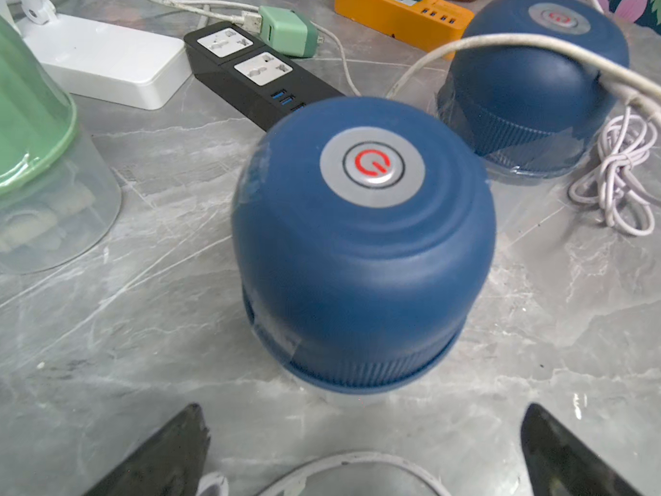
Q: the orange power strip at (x=428, y=23) less than 20cm from the end effector fingertips
A: no
Q: The black power strip at (x=267, y=87): how do the jaws need to move on all three axes to get there?
A: left: 7.7cm, up: 7.2cm, forward: 20.3cm
